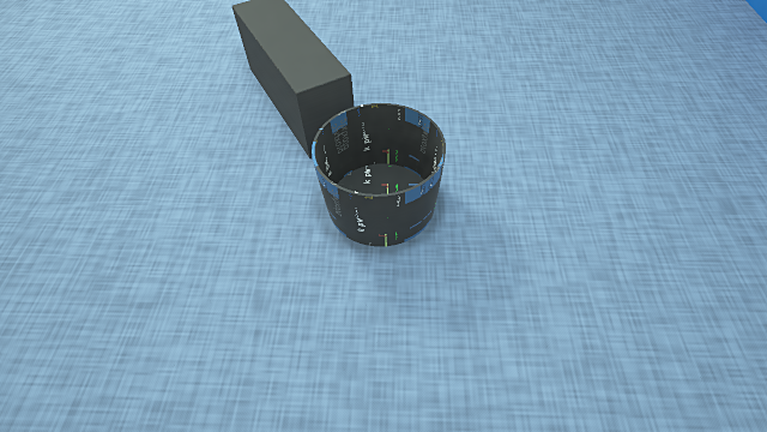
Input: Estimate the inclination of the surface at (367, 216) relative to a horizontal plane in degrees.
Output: ~87 degrees
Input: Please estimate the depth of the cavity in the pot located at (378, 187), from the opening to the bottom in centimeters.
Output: ~9.1 centimeters
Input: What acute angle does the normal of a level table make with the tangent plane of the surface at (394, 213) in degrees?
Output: ~3 degrees
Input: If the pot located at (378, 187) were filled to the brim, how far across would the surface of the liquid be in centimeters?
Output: ~13.7 centimeters
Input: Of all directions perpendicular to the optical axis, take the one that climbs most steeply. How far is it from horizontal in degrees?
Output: ~38 degrees
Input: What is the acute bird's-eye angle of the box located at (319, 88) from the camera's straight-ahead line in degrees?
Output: ~28 degrees
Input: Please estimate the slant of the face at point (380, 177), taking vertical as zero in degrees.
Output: ~90 degrees
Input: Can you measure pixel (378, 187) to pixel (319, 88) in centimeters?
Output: ~13.8 centimeters
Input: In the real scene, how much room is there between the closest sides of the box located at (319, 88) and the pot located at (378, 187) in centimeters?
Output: ~4.2 centimeters
